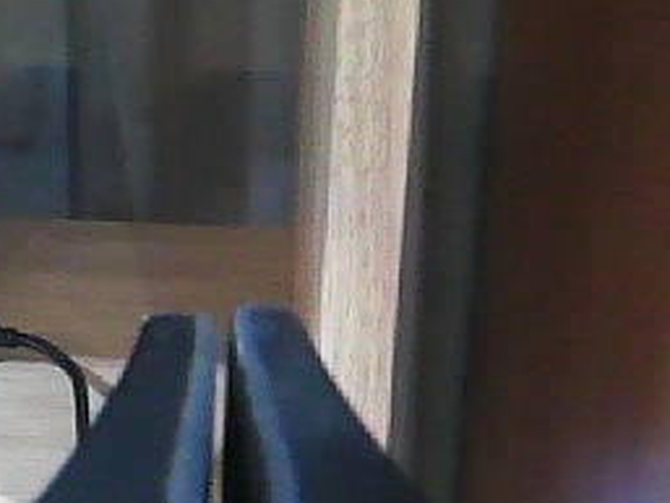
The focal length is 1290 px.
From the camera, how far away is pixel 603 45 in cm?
57.9

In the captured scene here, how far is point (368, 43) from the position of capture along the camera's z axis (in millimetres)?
248

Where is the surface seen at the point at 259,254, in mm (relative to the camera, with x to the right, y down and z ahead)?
(-34, 1, 595)

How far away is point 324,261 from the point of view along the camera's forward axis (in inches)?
11.88

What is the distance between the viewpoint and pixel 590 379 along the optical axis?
0.606m

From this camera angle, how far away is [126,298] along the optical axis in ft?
1.771

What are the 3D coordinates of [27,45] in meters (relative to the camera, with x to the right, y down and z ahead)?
(-0.157, -0.105, 0.645)

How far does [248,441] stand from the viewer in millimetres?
96

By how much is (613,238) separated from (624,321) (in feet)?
0.117

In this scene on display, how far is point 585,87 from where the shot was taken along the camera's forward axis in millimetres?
606

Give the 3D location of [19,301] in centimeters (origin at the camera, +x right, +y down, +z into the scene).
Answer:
(-12.9, 2.1, 52.7)

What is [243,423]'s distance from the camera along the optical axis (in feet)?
0.323

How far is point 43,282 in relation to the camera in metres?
0.545
